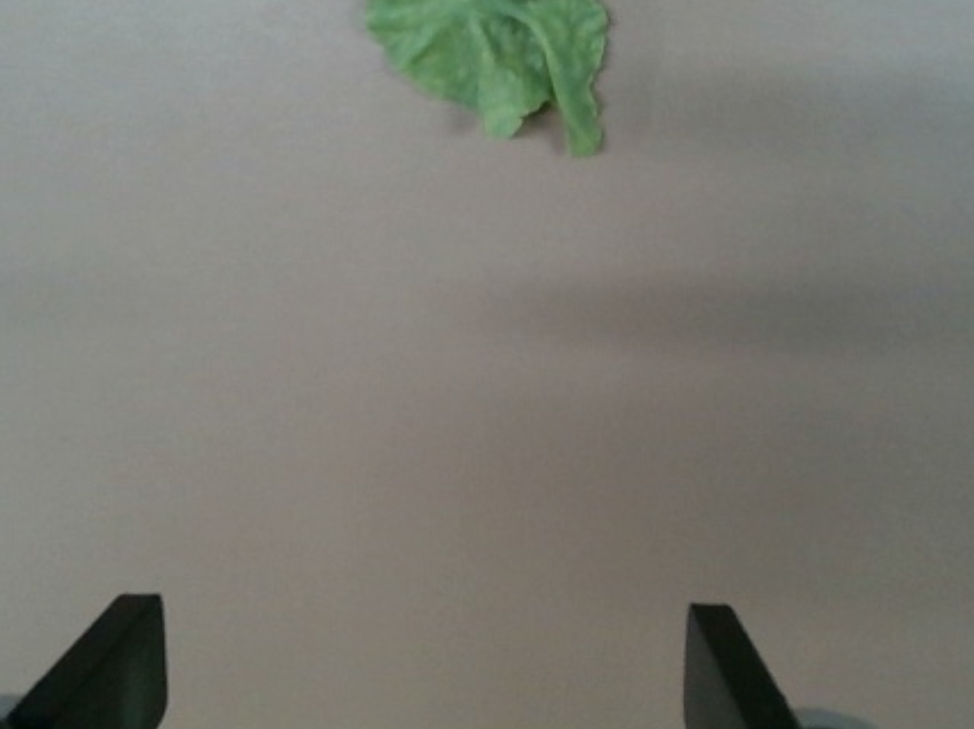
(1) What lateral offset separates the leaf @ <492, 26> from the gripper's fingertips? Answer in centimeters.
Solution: 1.5 centimeters right
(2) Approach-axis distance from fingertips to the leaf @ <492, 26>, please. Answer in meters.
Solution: 0.268 meters
